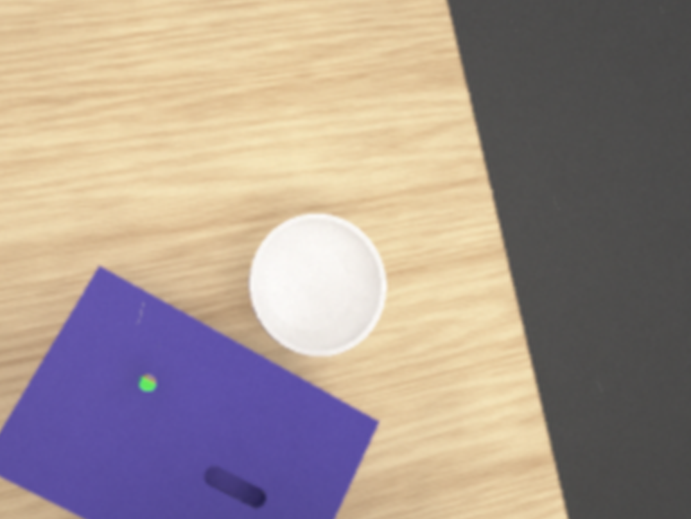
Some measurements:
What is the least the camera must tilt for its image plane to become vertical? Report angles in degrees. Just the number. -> 70
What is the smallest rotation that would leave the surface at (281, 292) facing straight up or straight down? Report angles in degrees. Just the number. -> 1
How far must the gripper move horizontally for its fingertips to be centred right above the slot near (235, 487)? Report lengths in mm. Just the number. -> 37
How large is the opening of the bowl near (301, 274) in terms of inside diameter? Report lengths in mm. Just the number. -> 76
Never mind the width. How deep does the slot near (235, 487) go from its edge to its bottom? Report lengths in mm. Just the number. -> 11
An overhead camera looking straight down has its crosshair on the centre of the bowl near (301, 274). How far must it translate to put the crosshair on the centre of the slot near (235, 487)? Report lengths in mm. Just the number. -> 117
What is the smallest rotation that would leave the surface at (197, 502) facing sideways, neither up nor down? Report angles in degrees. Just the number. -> 90
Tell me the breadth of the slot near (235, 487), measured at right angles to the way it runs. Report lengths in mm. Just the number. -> 10
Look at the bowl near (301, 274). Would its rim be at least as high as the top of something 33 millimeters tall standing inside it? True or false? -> false
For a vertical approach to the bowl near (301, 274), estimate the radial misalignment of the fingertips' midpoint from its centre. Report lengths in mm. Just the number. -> 114
